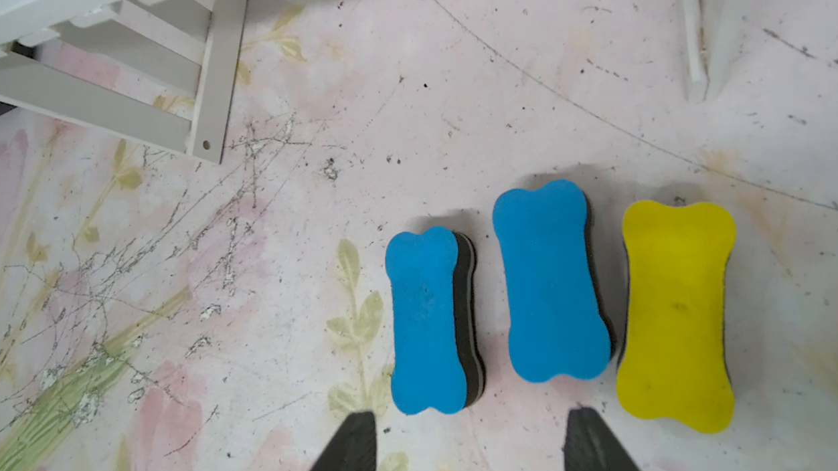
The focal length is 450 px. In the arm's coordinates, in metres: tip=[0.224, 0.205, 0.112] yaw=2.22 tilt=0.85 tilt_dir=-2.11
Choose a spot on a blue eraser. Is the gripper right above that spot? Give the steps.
Blue eraser: pixel (559, 338)
Going straight down, the gripper lands at: (565, 387)
Error right in the image ≈ 0.003 m
Error up in the image ≈ 0.018 m
Image right, in the arm's axes = (cos(yaw), sin(yaw)) = (cos(2.22), sin(2.22)) = (-0.605, 0.797)
Image up, in the arm's axes = (-sin(yaw), cos(yaw)) = (-0.797, -0.605)
Move = error right · image right + error up · image up = 0.003 · (-0.605, 0.797) + 0.018 · (-0.797, -0.605) = (-0.016, -0.008) m
New position = tip + move = (0.224, 0.205) + (-0.016, -0.008) = (0.208, 0.197) m
Length of the move = √((-0.016)² + (-0.008)²) = 0.018 m
Lined up (within 0.02 m)? 0.018 < 0.02, so yes
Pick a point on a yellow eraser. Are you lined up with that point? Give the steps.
Yellow eraser: pixel (675, 383)
Going straight down, the gripper lands at: (565, 387)
Error right in the image ≈ 0.041 m
Error up in the image ≈ 0.005 m
Image right, in the arm's axes = (cos(yaw), sin(yaw)) = (cos(2.22), sin(2.22)) = (-0.605, 0.797)
Image up, in the arm's axes = (-sin(yaw), cos(yaw)) = (-0.797, -0.605)
Move = error right · image right + error up · image up = 0.041 · (-0.605, 0.797) + 0.005 · (-0.797, -0.605) = (-0.029, 0.030) m
New position = tip + move = (0.224, 0.205) + (-0.029, 0.030) = (0.195, 0.235) m
Length of the move = √((-0.029)² + 0.030²) = 0.042 m
Lined up (within 0.02 m)? 0.042 ≥ 0.02, so no
